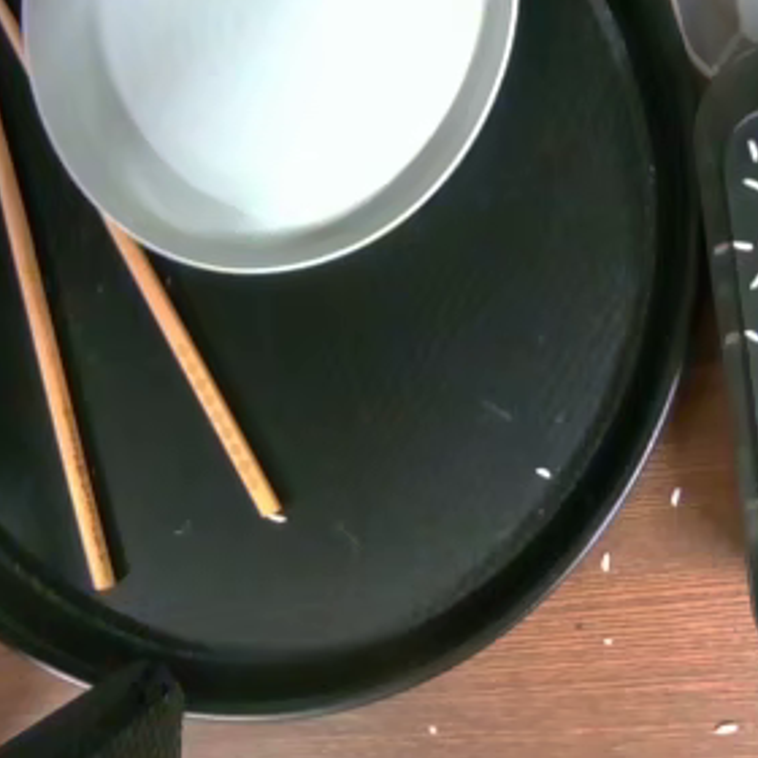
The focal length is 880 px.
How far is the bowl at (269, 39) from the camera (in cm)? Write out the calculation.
Physical size ≈ 17.3 cm
Opposite edges: (33, 87), (496, 87)
Size in the image = 496 - 33 = 463 px
Depth = focal length * physical size / size in the image = 880 * 17.3 / 463 = 32.9 cm
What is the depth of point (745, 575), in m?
0.273
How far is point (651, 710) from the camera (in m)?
0.311
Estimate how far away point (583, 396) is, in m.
0.305
